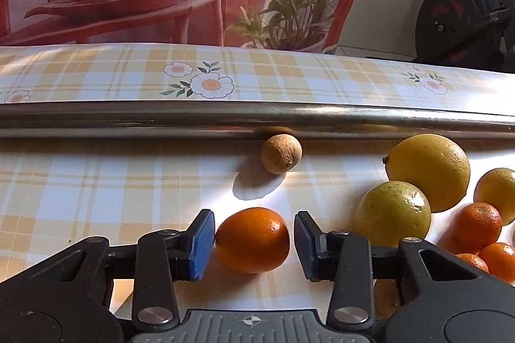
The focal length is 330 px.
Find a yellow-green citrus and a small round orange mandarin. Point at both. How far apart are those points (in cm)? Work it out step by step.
Yellow-green citrus: at (394, 213), depth ~ 17.0 cm
Small round orange mandarin: at (252, 239), depth ~ 15.3 cm
Difference across the image ~ 7.9 cm
Depth difference = 17.0 - 15.3 = 1.7 cm
Straight-line distance = sqrt(difference across the image**2 + depth difference**2) = sqrt(7.9**2 + 1.7**2) = 8.1 cm
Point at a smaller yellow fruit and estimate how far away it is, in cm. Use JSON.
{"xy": [500, 189], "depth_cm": 19.6}
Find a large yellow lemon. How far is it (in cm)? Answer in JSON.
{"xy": [430, 172], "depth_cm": 19.1}
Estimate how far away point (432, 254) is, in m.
0.08
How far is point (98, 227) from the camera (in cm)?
17.6
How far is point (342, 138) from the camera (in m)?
0.25
